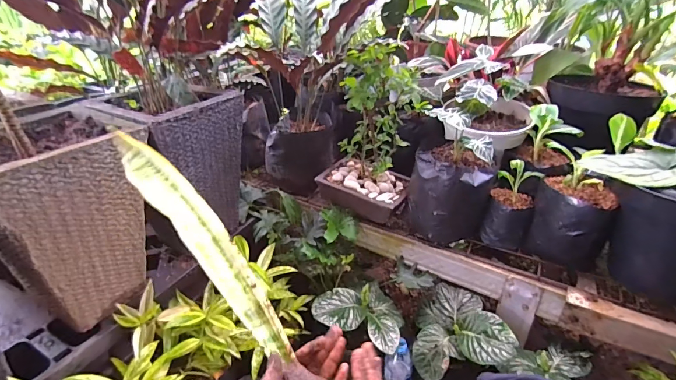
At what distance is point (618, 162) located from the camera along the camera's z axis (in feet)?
2.287

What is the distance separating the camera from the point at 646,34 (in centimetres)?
94.7

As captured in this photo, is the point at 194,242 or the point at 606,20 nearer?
the point at 194,242

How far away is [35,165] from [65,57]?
0.832m

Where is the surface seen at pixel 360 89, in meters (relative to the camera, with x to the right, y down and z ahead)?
(0.055, -0.245, 0.872)

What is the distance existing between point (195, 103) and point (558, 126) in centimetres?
85.7

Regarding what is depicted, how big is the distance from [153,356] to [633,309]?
95.3 centimetres

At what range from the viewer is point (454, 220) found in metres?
0.833

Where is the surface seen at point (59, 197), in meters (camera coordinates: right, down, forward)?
(-0.417, 0.011, 0.535)

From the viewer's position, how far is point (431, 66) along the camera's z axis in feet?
4.078

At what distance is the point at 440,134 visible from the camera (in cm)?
104.3

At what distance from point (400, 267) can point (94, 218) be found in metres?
0.657

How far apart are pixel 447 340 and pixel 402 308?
38.3 cm

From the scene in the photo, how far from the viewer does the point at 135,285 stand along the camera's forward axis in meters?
0.738

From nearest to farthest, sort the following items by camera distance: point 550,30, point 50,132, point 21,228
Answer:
1. point 21,228
2. point 50,132
3. point 550,30

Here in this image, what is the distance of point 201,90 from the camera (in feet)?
2.677

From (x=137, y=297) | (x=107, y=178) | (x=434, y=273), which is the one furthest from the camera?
(x=434, y=273)

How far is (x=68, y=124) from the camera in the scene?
663mm

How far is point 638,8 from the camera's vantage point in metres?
0.931

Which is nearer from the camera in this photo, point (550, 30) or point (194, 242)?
point (194, 242)

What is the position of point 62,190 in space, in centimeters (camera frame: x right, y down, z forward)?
(-41.3, 0.0, 53.5)

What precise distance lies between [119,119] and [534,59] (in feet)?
3.574

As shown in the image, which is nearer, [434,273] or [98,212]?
[98,212]
